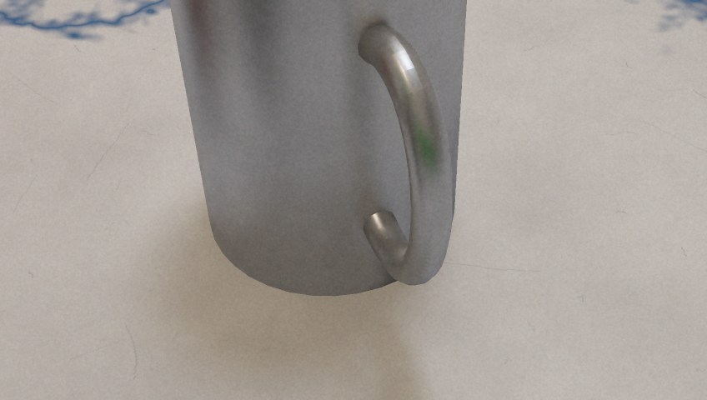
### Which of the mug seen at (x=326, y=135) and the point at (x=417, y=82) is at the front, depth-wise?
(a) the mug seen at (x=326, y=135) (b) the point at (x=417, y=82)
b

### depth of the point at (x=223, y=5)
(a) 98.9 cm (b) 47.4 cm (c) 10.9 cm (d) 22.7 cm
d

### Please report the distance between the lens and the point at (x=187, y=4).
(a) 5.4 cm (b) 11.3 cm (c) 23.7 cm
c

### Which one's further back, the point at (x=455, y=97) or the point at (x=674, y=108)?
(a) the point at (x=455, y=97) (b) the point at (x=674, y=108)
b

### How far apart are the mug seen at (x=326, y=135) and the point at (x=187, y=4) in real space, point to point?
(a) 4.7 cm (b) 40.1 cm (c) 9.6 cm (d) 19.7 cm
a

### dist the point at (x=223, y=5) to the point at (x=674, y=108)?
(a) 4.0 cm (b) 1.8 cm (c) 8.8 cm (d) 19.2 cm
d

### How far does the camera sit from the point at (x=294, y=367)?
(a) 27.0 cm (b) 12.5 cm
a

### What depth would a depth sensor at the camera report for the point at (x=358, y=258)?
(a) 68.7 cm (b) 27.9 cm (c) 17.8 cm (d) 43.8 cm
b

